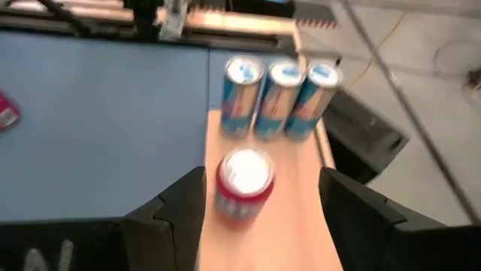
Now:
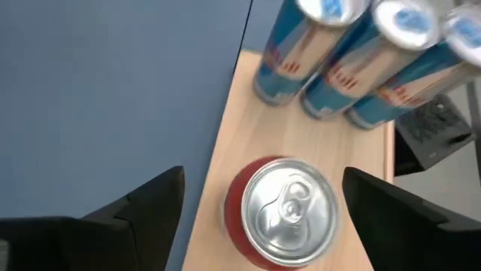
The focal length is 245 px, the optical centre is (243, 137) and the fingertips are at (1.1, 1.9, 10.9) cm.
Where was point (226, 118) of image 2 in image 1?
[208, 153]
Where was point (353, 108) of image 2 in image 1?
[287, 128]
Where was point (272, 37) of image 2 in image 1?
[222, 98]
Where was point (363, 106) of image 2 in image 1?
[292, 126]
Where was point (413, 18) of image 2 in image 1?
[291, 71]
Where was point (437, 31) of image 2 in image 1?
[304, 74]
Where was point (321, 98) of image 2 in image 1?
[264, 125]
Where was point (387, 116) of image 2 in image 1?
[307, 127]
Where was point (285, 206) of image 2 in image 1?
[248, 172]
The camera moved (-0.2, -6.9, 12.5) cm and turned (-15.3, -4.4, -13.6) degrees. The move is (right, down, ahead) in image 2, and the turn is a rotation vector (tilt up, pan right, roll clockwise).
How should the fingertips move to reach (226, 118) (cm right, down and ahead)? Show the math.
In image 1: (208, 153)
Lens distortion: small
Without the rotation = (208, 153) rotated by (15.3, 4.4, 13.6) degrees = (231, 81)
Parallax in y = 81 - 118 = -37 px
Pixels from centre = 81 - 137 = -56 px
Depth = (focal length * move down - pixels from centre * move ahead) / parallax = (245 * (-6.9) - (-56) * 12.5) / (-37) = (-1690.5 - (-700)) / (-37) = -990.5 / (-37) = 26.8 cm
Right of the camera = (x - centre x) * depth / focal length = (226 - 243) * 26.8 / 245 = -1.9 cm
Down from the camera = (y - centre y) * depth / focal length = (118 - 137) * 26.8 / 245 = -2.1 cm
Offset = (right, down, depth) - fingertips = (-1.9, -2.1, 26.8) - (1.1, 1.9, 10.9) = (-3.0, -4.0, 15.9) cm
Is that point where the fingertips would close? no
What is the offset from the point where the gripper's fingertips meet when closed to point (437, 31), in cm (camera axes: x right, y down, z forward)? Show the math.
In image 1: (304, 74)
Lens distortion: small
Without the rotation = (304, 74) rotated by (15.3, 4.4, 13.6) degrees = (356, 17)
Parallax in x = 356 - 437 = -81 px
Pixels from centre = 356 - 243 = 113 px
Depth = (focal length * move right - pixels from centre * move ahead) / parallax = (245 * (-0.2) - 113 * 12.5) / (-81) = (-49 - 1412.5) / (-81) = -1461.5 / (-81) = 18.0 cm
Right of the camera ~ 14.5 cm
Down from the camera ~ -7.9 cm
Offset = (right, down, depth) - fingertips = (14.5, -7.9, 18.0) - (1.1, 1.9, 10.9) = (13.4, -9.8, 7.1) cm
Is that point where the fingertips would close? no
